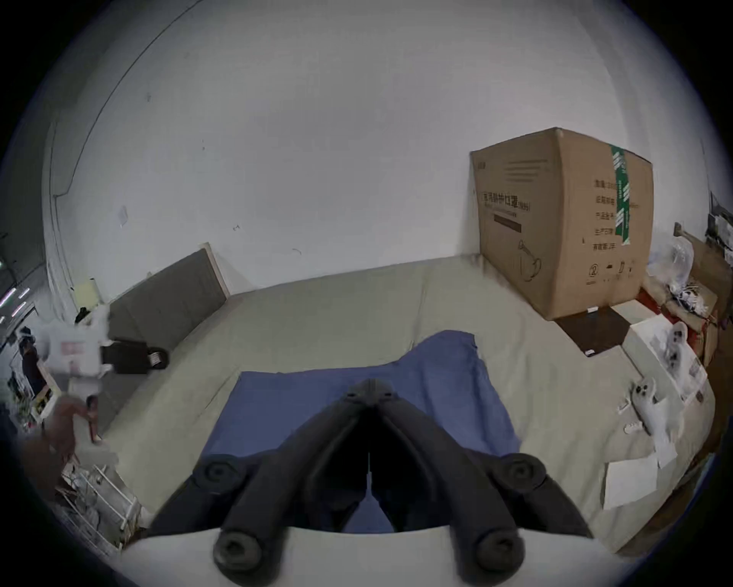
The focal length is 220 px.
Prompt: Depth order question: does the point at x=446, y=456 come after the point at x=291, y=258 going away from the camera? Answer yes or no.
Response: no

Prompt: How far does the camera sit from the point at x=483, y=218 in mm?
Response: roughly 845 millimeters

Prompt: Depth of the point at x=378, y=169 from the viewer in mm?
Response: roughly 863 millimeters

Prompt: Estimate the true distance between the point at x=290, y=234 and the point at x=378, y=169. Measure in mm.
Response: roughly 537 millimeters

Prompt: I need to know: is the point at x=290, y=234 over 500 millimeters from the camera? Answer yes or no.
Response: yes

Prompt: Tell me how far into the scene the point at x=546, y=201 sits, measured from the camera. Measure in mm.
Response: roughly 382 millimeters

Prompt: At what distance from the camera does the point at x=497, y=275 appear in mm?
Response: roughly 733 millimeters

